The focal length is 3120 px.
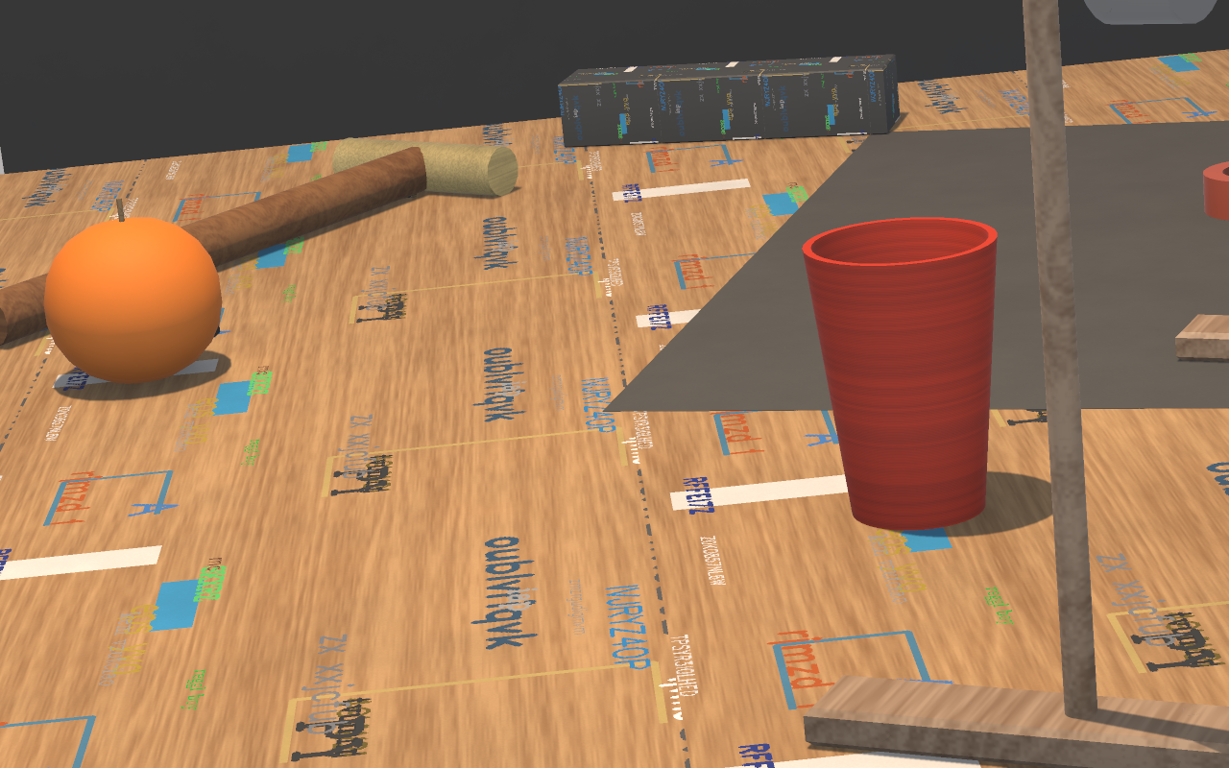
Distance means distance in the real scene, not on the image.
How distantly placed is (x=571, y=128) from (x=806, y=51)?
28.3cm

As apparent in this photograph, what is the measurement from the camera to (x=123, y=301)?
1.343 metres

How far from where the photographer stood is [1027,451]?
116.9 centimetres

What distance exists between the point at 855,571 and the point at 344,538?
0.201m

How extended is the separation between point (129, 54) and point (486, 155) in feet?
1.362

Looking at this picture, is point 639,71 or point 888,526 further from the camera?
point 639,71

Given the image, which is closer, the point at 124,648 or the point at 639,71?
the point at 124,648

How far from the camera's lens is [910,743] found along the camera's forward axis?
902 mm

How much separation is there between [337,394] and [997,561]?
1.239ft

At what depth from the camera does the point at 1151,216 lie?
1.501 metres

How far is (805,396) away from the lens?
4.149 ft

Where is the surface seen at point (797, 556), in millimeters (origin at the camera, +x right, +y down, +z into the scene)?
(63, 60, 1081)

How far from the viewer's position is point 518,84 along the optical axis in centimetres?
201.6

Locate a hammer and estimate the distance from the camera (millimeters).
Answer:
(314, 206), 1626 millimeters

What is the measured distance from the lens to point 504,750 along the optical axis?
938mm

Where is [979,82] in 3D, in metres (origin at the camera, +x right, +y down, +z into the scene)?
(0.218, -0.180, 1.862)

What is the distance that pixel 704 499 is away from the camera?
115.0 centimetres
